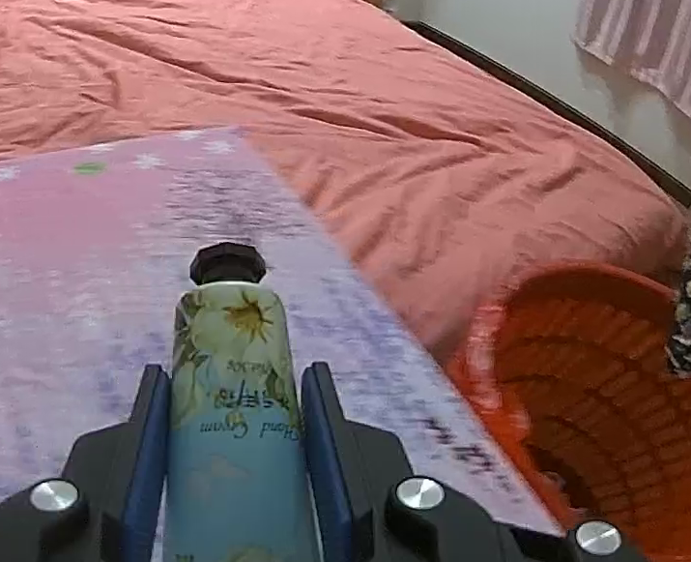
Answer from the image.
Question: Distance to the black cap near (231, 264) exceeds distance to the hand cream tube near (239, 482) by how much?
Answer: 4.2 cm

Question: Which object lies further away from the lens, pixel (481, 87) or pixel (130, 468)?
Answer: pixel (481, 87)

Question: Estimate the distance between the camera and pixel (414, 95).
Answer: 130.3 cm

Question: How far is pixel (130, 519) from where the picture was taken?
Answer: 7.3 cm

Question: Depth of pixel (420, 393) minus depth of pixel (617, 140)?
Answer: -215.7 cm

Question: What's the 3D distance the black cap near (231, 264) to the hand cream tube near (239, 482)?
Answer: 5.9 cm

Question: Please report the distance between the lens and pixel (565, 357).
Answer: 52.1 cm

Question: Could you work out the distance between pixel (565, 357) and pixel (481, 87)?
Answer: 106.3 cm

